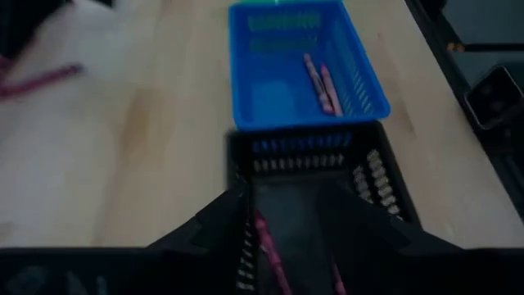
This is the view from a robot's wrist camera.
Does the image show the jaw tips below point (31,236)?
No.
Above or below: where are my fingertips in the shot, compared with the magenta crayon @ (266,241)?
Above.
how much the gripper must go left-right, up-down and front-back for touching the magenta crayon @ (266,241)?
Left by 0.8cm / down by 7.2cm / forward by 6.1cm.
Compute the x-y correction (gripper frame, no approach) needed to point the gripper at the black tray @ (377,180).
Right by 6.9cm / down by 2.8cm.
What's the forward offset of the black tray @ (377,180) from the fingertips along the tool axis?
7.0cm.
